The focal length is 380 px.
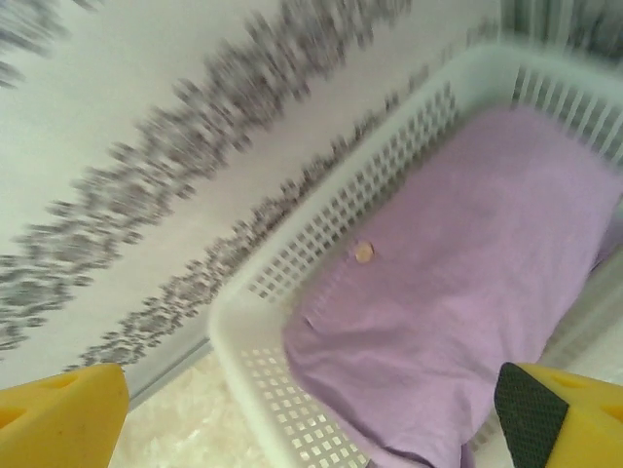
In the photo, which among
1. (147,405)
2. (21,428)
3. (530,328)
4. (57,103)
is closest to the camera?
(21,428)

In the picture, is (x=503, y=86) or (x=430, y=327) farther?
(x=503, y=86)

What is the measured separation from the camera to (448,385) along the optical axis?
0.221m

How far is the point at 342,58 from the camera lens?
0.276 metres

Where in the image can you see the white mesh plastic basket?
[238, 327]

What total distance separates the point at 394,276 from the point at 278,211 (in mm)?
145

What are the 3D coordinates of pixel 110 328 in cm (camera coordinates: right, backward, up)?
(-20.0, -37.7, -8.9)

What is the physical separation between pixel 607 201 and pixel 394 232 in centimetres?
15.7

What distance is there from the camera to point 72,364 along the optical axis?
391 mm

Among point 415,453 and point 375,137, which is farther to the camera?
point 375,137

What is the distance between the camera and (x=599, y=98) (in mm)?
265

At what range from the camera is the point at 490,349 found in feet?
0.771

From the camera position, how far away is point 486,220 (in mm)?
265

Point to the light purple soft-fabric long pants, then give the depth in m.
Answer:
(458,253), 0.258 m

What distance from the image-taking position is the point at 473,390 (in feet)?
0.730

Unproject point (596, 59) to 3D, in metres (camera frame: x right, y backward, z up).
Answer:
(0.238, -0.316, 0.149)

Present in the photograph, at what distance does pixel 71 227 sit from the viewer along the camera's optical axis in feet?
0.895

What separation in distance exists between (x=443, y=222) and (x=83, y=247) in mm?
270

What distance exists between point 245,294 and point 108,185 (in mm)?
142
